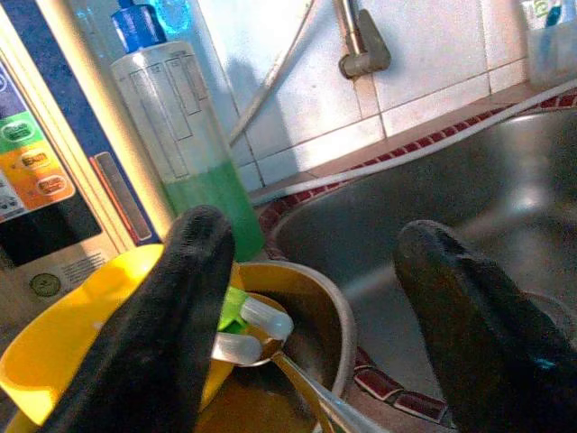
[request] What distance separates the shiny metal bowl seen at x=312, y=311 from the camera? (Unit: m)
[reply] The depth is 0.193 metres.
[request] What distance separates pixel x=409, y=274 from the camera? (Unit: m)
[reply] The depth is 0.098 metres.
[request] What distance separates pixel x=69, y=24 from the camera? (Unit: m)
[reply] The depth is 0.225 metres.
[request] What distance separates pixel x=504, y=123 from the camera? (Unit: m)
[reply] The depth is 0.453 metres.
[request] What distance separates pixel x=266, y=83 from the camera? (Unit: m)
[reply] The depth is 0.439 metres.
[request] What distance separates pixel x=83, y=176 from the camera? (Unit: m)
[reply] The depth is 0.248 metres.
